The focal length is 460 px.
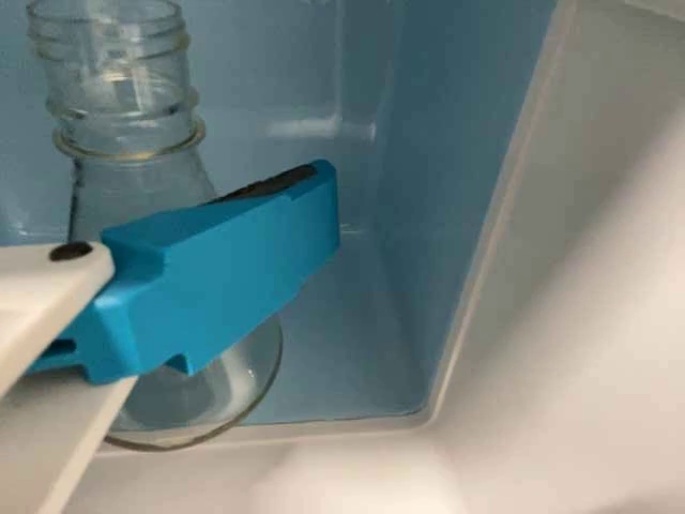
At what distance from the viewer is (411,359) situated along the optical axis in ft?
0.652

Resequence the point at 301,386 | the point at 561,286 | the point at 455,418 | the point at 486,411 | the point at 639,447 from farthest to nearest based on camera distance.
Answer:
1. the point at 301,386
2. the point at 455,418
3. the point at 486,411
4. the point at 561,286
5. the point at 639,447

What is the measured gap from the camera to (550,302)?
0.115 meters

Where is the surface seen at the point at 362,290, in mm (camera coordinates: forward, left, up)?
(228, -12, -16)

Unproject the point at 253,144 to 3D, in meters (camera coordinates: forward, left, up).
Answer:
(0.229, 0.042, 0.056)

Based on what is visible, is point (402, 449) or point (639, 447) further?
point (402, 449)

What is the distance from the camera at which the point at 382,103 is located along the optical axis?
0.224 metres

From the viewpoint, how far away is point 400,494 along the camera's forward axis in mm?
168

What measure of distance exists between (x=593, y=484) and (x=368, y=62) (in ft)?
0.606

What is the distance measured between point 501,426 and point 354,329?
3.42 inches

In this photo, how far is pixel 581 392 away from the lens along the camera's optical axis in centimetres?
10.6

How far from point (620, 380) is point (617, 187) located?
3.9 cm

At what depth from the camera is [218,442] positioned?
0.577 feet

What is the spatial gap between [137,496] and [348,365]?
0.090 metres

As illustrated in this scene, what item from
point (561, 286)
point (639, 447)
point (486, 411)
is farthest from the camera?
point (486, 411)

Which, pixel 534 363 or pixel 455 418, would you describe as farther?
pixel 455 418

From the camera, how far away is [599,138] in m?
0.099

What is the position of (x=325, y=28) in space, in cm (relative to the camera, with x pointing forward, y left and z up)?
(20.8, 0.5, 10.1)

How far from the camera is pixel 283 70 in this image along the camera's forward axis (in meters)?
0.215

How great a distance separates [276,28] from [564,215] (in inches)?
6.05

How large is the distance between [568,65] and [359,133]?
0.439ft

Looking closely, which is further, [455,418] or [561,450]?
[455,418]

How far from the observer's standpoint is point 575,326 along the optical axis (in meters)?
0.107
